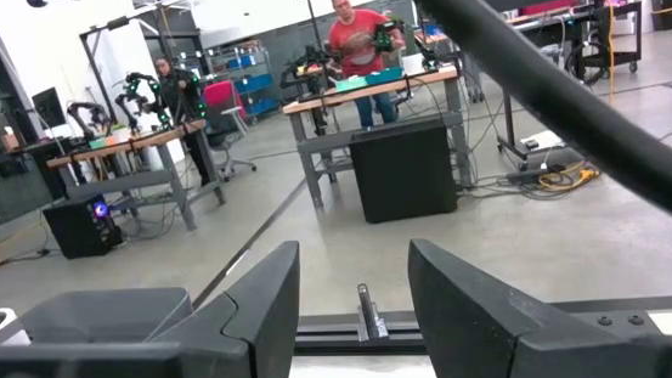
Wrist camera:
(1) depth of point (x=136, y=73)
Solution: 3384 millimeters
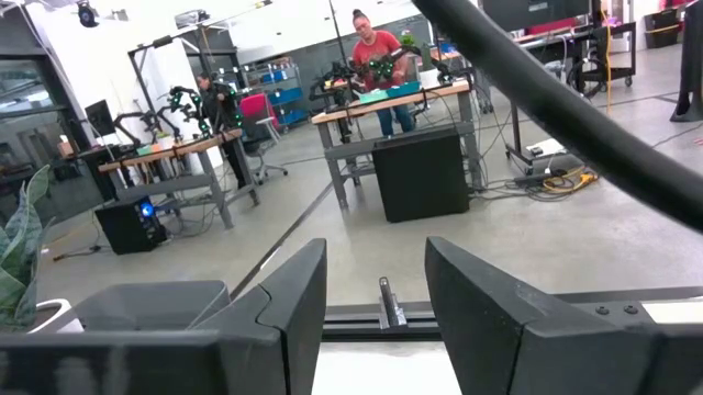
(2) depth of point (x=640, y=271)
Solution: 1554 millimeters
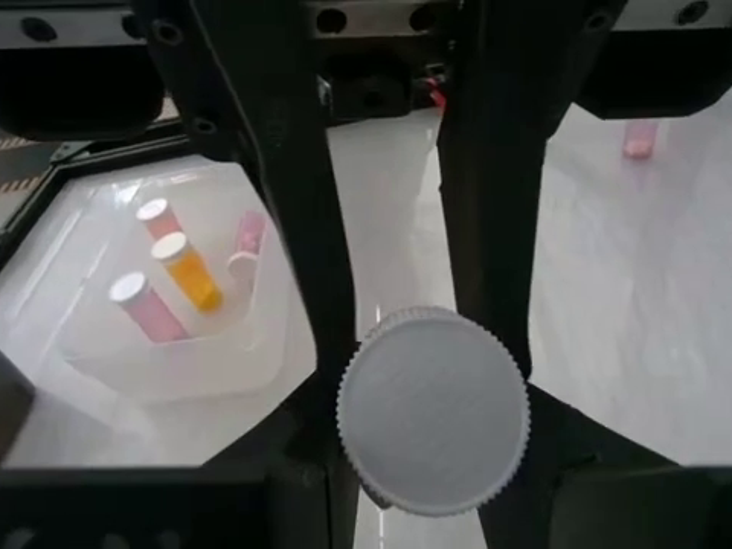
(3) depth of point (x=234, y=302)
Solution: 383 millimeters
